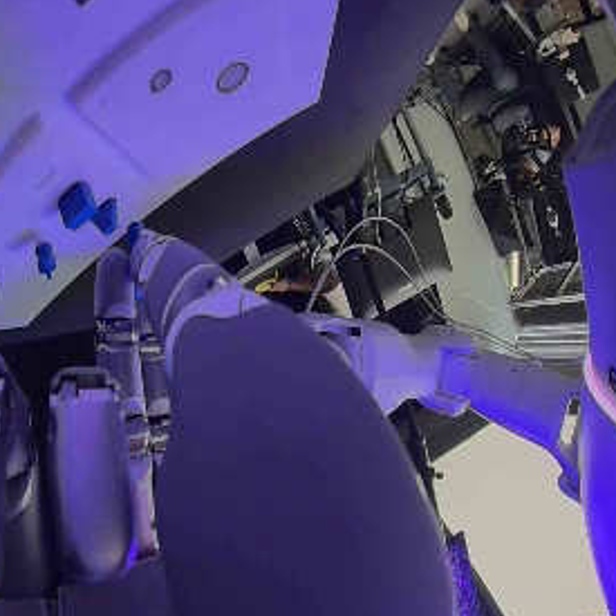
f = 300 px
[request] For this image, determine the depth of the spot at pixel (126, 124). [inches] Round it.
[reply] around 6in
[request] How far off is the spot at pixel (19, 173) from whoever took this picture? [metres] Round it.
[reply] around 0.11m
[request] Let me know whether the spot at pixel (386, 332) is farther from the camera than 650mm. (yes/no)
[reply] no
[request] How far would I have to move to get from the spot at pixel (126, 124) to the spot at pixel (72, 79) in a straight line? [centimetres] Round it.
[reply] around 5cm
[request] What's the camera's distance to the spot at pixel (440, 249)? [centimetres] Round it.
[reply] around 162cm
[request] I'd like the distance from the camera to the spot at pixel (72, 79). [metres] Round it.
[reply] around 0.10m
